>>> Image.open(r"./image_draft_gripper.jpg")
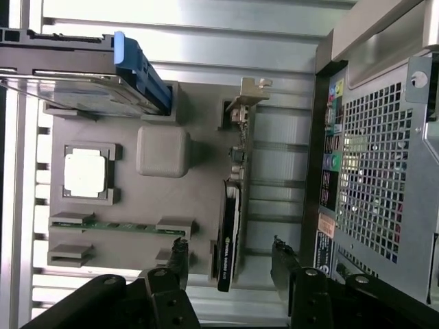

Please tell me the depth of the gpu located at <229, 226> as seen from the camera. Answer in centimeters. 21.9 cm.
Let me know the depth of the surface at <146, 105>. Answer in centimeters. 21.6 cm.
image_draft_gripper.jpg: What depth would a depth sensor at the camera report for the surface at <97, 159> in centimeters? 27.7 cm.
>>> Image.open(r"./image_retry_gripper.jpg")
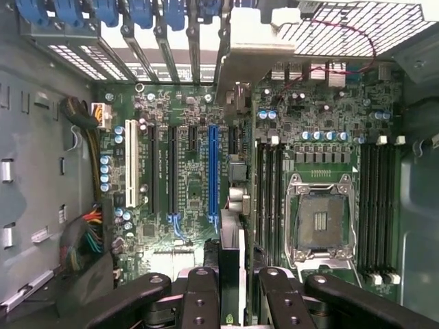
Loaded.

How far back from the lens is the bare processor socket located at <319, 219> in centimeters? 29.0 cm.
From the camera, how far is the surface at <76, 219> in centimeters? 22.4 cm.
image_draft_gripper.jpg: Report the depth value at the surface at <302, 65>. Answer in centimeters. 29.2 cm.
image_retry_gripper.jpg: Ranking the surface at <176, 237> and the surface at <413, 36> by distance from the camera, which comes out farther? The surface at <176, 237>.
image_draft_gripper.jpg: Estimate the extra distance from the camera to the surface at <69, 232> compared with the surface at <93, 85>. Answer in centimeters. 13.6 cm.
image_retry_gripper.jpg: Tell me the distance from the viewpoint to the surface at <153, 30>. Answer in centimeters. 16.7 cm.
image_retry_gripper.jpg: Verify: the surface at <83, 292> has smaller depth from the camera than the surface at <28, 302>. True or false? False.
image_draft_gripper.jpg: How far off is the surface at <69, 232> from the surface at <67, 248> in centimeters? 1.9 cm.
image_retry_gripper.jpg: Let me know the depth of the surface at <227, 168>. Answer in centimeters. 28.1 cm.
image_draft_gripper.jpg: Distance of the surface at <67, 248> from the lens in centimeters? 28.2 cm.
